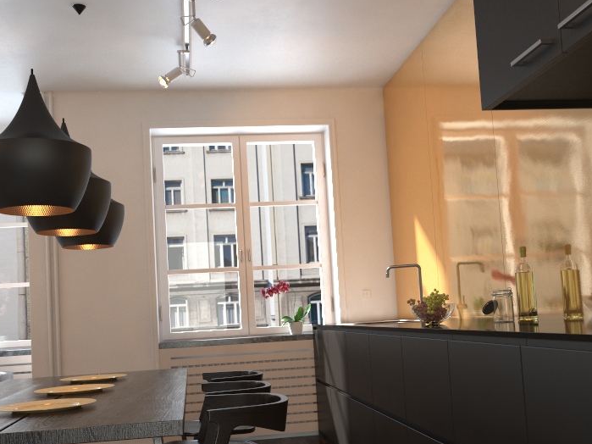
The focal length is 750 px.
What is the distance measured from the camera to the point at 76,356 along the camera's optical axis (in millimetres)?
5626

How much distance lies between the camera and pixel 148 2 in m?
4.33

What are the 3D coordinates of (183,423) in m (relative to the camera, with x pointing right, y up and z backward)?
(-0.34, -0.61, -2.25)

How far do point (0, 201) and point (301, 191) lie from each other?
5238 cm

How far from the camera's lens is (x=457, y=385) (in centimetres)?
268

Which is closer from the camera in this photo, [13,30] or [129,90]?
[13,30]

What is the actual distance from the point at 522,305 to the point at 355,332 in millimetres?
1267

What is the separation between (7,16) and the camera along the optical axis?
4.41 metres

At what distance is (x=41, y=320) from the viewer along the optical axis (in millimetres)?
5626

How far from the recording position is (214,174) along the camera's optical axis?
57612 millimetres

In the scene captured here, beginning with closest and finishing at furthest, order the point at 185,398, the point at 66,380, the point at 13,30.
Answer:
the point at 185,398, the point at 66,380, the point at 13,30

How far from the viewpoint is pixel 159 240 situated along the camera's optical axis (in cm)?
605

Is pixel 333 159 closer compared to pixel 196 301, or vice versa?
pixel 333 159

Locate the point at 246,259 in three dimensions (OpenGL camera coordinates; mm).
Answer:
(-403, -310, -6131)

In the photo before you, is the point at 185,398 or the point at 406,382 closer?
the point at 185,398

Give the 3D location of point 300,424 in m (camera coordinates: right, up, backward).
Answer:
(0.03, -1.58, -5.78)

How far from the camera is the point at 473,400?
2524mm

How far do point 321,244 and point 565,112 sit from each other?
3.19 metres

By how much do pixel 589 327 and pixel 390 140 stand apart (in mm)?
3987

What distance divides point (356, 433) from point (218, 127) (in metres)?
2.75

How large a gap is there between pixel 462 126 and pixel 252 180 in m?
53.3

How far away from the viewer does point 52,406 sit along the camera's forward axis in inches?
111

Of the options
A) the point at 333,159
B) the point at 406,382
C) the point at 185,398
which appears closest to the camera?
the point at 185,398
